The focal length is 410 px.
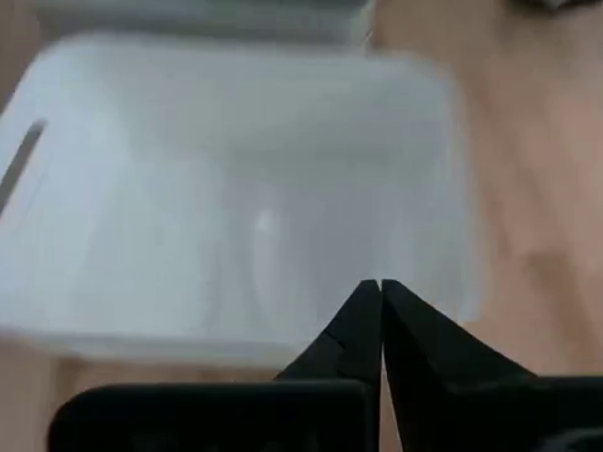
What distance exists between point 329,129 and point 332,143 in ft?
0.042

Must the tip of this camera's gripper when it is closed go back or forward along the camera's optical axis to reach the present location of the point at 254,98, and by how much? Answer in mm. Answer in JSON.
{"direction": "forward", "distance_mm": 118}

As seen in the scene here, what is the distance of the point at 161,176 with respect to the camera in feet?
0.880

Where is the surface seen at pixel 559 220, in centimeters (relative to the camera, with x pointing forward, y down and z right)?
(28.3, -0.4, 19.1)

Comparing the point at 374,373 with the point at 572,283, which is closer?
the point at 374,373

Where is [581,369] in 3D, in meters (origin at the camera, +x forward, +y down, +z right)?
(0.235, 0.090, 0.174)

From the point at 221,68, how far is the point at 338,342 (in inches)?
6.99

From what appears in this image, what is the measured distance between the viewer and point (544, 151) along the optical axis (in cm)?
31.2

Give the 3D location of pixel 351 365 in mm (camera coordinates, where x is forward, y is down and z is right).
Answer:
(61, 21, 8)

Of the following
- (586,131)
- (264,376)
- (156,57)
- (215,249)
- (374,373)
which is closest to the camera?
(374,373)

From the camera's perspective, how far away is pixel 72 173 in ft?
0.729

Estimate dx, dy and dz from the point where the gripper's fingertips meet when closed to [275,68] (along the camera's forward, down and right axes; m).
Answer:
(0.099, -0.098, -0.035)

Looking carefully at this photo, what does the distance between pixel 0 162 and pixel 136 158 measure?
0.091 metres

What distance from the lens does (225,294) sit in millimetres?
266

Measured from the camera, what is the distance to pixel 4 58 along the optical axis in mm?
377

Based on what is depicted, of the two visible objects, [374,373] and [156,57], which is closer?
[374,373]

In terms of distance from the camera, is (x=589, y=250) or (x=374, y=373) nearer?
(x=374, y=373)

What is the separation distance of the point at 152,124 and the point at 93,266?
0.291 ft

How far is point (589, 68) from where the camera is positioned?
0.354m

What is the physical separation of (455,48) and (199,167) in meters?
0.266

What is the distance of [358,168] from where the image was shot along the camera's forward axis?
1.019 feet

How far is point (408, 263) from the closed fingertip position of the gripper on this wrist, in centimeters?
17.3

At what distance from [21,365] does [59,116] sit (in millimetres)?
151

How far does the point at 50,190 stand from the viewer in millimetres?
208

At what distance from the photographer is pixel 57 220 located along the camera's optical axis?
213 millimetres

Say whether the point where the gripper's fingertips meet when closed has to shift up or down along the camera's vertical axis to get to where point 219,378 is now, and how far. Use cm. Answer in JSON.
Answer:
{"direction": "down", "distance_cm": 7.1}

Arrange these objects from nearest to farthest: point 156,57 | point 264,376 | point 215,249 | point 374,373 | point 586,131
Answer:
point 374,373 → point 156,57 → point 264,376 → point 215,249 → point 586,131
